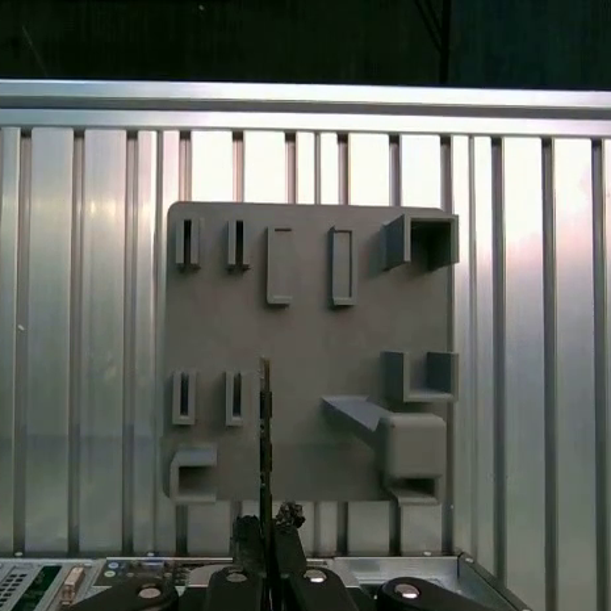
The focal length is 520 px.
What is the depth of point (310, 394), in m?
0.381
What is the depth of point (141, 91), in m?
0.389
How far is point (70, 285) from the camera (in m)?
0.383
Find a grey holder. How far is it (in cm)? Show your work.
Pixel: (430, 381)
Edges: (384, 377), (457, 377)
Size in the image = 457 - 384 = 73 px
True size ≈ 4.9 cm
Depth = focal length * true size / size in the image = 520 * 4.9 / 73 = 34.9 cm
